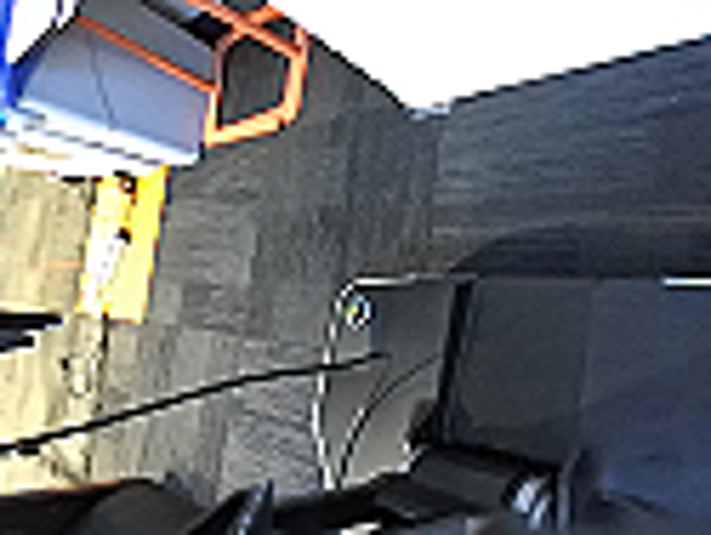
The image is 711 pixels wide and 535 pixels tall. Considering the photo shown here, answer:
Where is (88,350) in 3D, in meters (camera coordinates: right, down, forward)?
(-1.092, 0.337, 1.996)

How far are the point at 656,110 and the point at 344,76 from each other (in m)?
0.784

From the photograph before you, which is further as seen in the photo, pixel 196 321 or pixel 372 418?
pixel 196 321

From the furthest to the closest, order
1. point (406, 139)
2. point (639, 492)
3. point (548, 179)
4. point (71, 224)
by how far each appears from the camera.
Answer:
point (71, 224) > point (406, 139) > point (548, 179) > point (639, 492)

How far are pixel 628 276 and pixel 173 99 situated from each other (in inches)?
55.26

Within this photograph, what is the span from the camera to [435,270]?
108.7 centimetres

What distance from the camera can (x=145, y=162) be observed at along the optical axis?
1774 mm

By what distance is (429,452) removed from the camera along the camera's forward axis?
2.074ft

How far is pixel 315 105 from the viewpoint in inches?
55.71

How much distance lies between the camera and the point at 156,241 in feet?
6.177

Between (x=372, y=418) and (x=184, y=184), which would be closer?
(x=372, y=418)

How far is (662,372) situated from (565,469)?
0.150 metres

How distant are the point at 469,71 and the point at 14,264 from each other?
9.143 feet

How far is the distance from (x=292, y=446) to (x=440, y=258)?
23.85 inches

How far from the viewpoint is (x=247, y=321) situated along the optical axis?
1.448m

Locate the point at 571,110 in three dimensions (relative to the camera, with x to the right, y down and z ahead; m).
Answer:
(0.410, -0.297, 0.951)

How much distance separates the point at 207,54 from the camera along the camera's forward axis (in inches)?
65.44

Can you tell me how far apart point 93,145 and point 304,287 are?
0.887 meters

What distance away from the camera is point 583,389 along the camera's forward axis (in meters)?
0.595

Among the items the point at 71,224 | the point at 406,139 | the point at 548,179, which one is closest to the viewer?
the point at 548,179

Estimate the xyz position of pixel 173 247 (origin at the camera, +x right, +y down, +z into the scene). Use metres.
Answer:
(-0.665, -0.072, 1.798)

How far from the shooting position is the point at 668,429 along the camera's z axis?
0.530 meters
